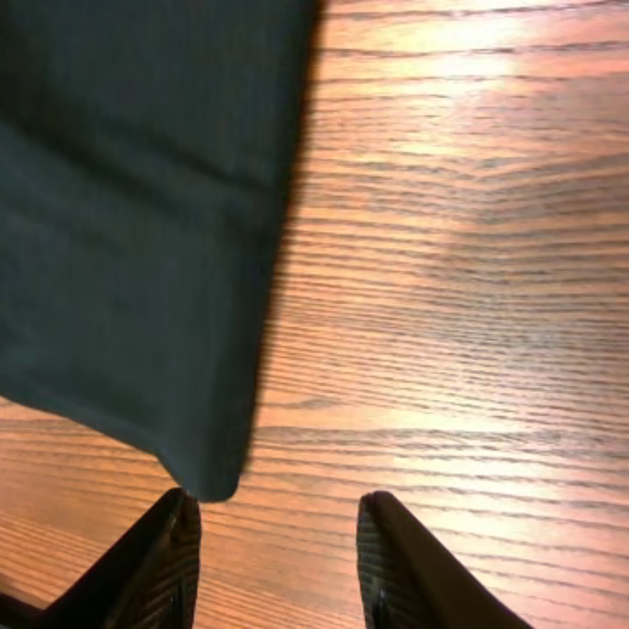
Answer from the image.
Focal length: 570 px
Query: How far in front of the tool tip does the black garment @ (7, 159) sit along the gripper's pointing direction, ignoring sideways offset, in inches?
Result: 6.7 inches
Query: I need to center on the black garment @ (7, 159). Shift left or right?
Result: Left
